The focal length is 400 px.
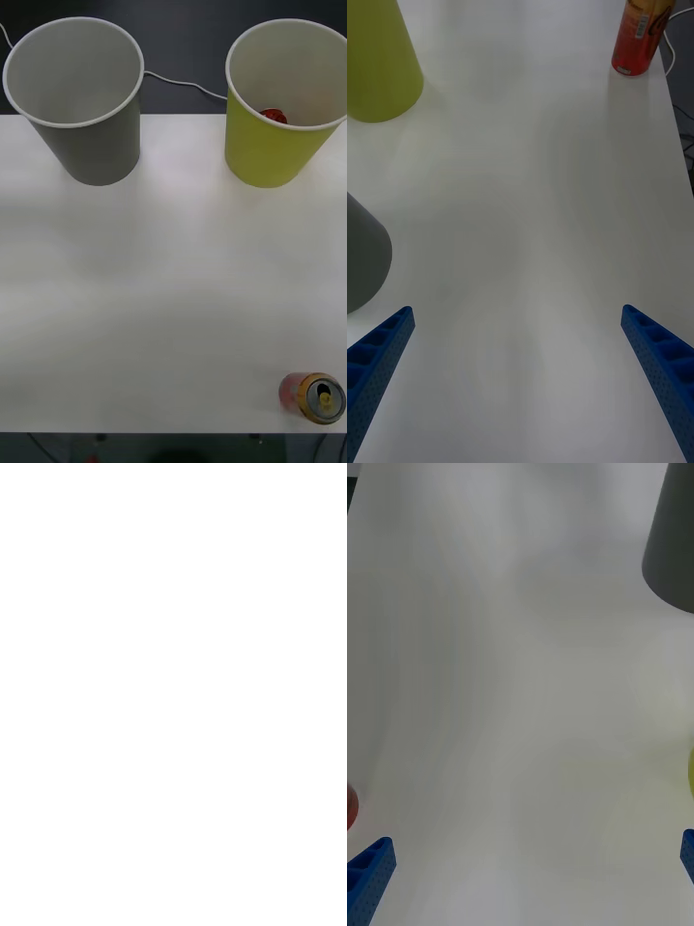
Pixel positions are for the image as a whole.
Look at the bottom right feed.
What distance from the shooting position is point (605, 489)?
717 mm

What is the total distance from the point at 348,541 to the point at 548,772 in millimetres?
446

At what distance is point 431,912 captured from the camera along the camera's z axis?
1.086ft

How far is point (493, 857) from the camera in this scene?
36.2 cm

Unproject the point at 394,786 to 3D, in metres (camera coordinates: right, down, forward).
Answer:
(-0.126, 0.093, 0.393)

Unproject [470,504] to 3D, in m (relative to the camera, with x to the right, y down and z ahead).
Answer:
(-0.079, -0.304, 0.662)

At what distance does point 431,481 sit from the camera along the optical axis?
27.09 inches

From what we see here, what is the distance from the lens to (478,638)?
1.669 feet

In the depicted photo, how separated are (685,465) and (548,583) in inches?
8.46

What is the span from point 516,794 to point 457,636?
219 mm

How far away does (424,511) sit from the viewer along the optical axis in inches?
25.32

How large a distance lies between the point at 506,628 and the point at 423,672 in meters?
0.123

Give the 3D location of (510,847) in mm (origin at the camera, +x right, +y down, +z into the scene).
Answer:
(-10, 148, 368)

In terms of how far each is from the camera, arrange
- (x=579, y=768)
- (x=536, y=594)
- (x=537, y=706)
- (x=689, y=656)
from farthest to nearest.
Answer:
1. (x=536, y=594)
2. (x=689, y=656)
3. (x=537, y=706)
4. (x=579, y=768)

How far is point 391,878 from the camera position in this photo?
0.344m

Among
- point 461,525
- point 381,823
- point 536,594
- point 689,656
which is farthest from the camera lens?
point 461,525

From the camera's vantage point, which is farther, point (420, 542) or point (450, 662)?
point (420, 542)

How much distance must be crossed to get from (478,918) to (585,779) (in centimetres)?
17.2

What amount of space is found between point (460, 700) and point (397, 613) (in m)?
0.156

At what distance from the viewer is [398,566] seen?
0.571 metres

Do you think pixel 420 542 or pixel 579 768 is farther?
pixel 420 542

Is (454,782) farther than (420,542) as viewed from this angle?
No

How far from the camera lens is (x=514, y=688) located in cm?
47.1
